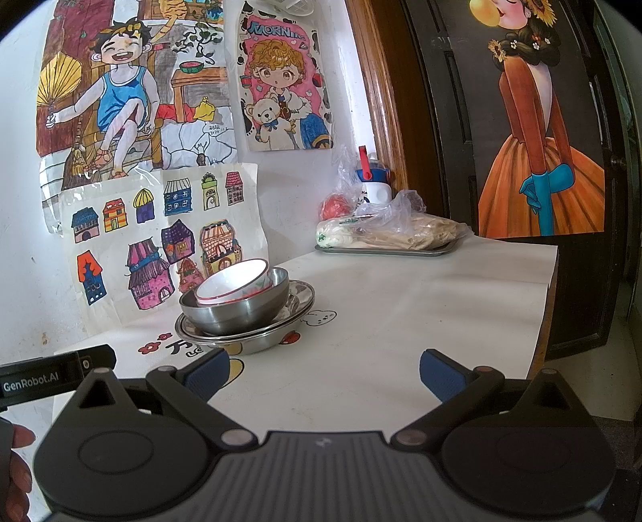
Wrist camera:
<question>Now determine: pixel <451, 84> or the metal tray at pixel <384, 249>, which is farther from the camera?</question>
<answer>pixel <451, 84></answer>
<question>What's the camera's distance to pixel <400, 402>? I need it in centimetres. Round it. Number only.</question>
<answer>20</answer>
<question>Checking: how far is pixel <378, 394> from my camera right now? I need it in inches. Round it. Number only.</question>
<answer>8</answer>
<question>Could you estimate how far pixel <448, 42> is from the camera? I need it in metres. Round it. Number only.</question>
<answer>0.68</answer>
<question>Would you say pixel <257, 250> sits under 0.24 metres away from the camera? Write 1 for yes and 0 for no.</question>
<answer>0</answer>
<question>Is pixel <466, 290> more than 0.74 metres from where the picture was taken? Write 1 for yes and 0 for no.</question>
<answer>0</answer>
